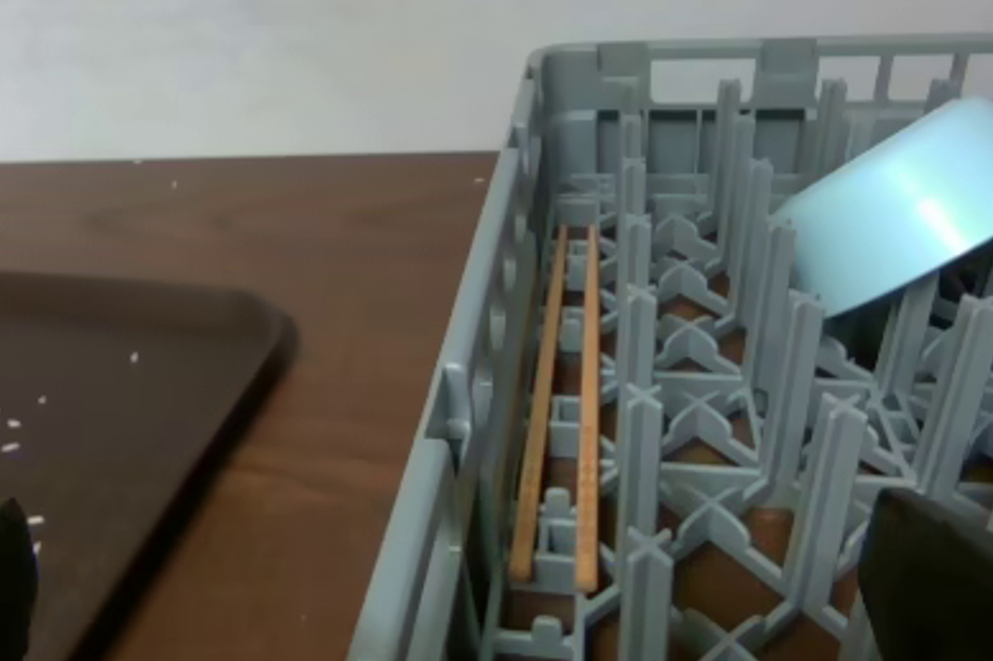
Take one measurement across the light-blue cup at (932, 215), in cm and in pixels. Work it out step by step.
Real size ≈ 5.2 cm
Edges: (887, 141), (957, 257)
Size in pixels = √((957 − 887)² + (257 − 141)²) = 135 px
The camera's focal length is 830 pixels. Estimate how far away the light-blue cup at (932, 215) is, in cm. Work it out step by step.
Depth = focal length × real size / size in pixels = 830 × 5.2 / 135 = 32.0 cm
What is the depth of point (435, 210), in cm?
54.7
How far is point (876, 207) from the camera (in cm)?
31.1
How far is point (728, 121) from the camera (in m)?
0.482
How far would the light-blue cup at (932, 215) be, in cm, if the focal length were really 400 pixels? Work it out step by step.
Depth = focal length × real size / size in pixels = 400 × 5.2 / 135 = 15.4 cm
